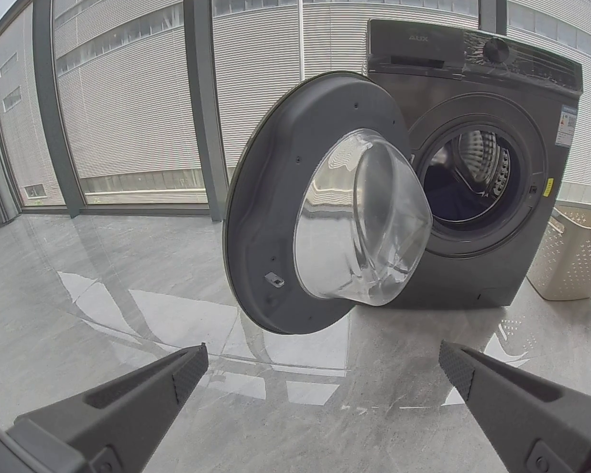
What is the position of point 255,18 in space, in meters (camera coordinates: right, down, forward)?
(-0.231, -1.099, 0.996)

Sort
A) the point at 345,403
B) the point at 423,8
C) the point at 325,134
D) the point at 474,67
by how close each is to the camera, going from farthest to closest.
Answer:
1. the point at 423,8
2. the point at 345,403
3. the point at 474,67
4. the point at 325,134

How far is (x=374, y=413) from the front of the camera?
20.48 inches

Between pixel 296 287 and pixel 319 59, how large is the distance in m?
1.19

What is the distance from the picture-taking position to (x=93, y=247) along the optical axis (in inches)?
51.61

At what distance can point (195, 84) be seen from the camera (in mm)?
1085

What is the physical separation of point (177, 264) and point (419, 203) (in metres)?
1.08

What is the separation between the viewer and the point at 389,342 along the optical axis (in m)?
0.70

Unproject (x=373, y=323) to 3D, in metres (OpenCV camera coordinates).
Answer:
(0.251, 0.288, 0.767)

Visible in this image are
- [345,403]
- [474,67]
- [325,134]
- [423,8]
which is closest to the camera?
[325,134]

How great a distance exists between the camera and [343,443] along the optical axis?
0.47 meters

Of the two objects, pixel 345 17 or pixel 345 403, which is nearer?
pixel 345 403

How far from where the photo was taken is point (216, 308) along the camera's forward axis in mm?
877

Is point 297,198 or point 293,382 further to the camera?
point 293,382

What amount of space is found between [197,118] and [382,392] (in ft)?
4.60

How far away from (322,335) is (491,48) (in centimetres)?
88.6

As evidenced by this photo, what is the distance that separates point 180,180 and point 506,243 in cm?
175.4

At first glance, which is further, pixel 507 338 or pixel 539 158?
pixel 507 338

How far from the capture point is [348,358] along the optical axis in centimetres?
67.0

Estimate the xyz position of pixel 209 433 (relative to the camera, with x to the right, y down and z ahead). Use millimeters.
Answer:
(-218, 480, 505)

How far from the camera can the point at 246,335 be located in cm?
77.3

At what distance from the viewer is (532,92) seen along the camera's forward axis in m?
0.36

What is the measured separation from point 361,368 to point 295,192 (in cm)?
57.7
